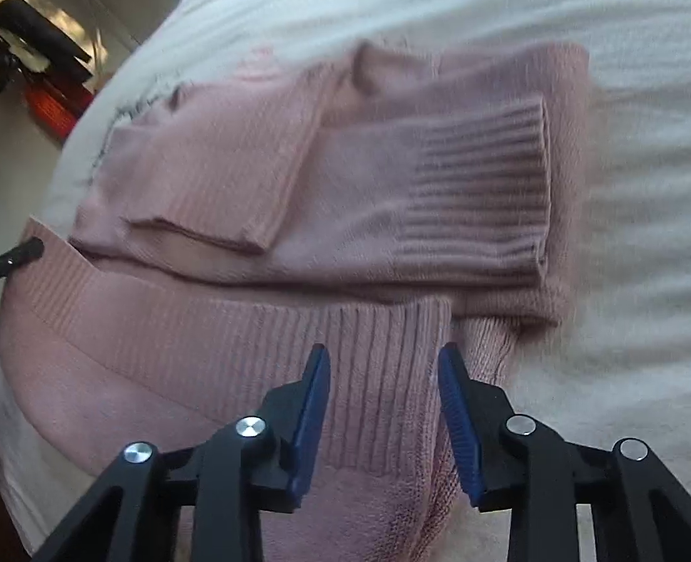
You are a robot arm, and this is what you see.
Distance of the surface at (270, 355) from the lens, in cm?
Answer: Around 19.5 centimeters.
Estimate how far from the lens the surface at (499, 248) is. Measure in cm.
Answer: 15.6 centimeters from the camera.
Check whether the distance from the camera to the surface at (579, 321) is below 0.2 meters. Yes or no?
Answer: yes
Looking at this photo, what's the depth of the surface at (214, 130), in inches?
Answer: Somewhere near 10.8 inches.
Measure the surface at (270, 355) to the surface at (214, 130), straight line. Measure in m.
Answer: ~0.186 meters
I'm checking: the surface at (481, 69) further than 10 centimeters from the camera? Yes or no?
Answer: yes
